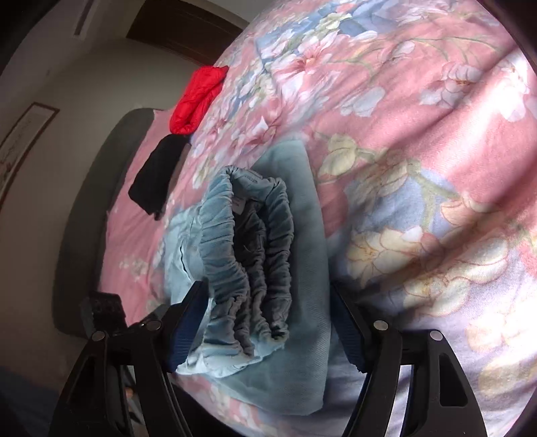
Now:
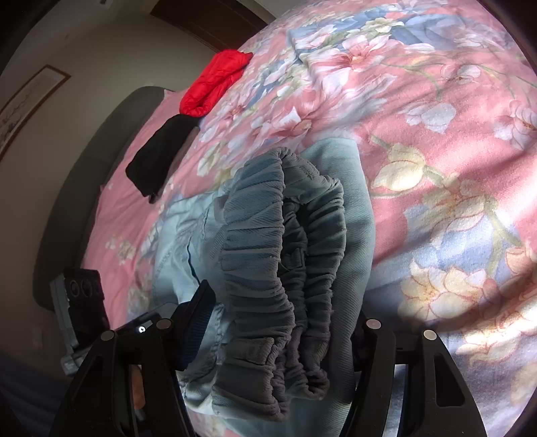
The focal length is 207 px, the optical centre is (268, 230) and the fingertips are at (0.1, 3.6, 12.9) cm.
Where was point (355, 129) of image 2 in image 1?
[303, 129]
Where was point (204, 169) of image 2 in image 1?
[198, 182]
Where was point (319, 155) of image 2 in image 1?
[271, 159]
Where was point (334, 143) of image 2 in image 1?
[281, 146]
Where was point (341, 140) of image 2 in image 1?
[288, 142]
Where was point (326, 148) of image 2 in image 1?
[275, 152]
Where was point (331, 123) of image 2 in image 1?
[289, 127]
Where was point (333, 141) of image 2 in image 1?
[281, 145]
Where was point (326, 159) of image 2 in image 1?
[276, 162]
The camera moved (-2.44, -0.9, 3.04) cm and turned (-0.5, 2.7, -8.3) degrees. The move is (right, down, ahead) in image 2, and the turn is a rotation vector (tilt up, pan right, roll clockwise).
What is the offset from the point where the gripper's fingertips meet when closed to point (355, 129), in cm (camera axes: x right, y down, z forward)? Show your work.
Match in image 1: (303, 129)
Lens distortion: too large to triangulate
Estimated depth ≈ 11.8 cm
Right of the camera ≈ 5.9 cm
Down from the camera ≈ -6.8 cm
Offset = (right, down, depth) − fingertips = (5.9, -6.8, 11.8) − (0.1, 3.6, 12.9) = (5.8, -10.4, -1.1) cm
Is that point where the fingertips would close? no
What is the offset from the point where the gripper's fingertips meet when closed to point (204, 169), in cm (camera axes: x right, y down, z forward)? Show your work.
Match in image 1: (198, 182)
Lens distortion: small
Without the rotation = (198, 182) rotated by (0.5, -2.7, 8.3) degrees = (195, 169)
Shift in x = 195 − 204 = -9 px, too small to triangulate
Estimated depth ≈ 30.0 cm
Right of the camera ≈ -9.8 cm
Down from the camera ≈ -9.4 cm
Offset = (right, down, depth) − fingertips = (-9.8, -9.4, 30.0) − (0.1, 3.6, 12.9) = (-9.9, -13.0, 17.1) cm
Is that point where the fingertips would close? no
